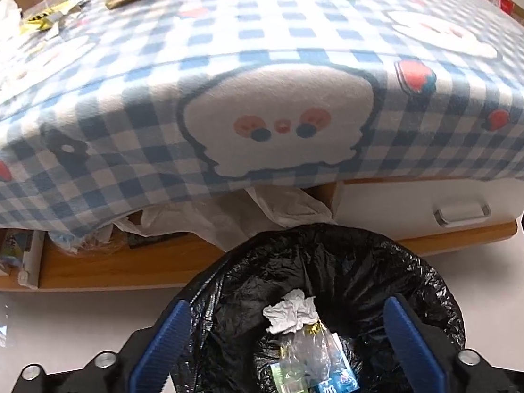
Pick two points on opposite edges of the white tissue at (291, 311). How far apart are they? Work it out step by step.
Real size ≈ 7.1 cm
Edges: (270, 322), (314, 301)
Apparent size = sqrt((314 - 270)^2 + (322 - 301)^2) = 49 px
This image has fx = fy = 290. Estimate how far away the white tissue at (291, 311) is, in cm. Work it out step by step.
Distance = focal length * real size / apparent size = 290 * 7.1 / 49 = 42.0 cm
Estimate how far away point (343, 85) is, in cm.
13.0
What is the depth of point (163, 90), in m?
0.119
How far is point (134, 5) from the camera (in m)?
0.184
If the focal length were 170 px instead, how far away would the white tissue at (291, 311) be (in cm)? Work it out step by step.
Distance = focal length * real size / apparent size = 170 * 7.1 / 49 = 24.6 cm
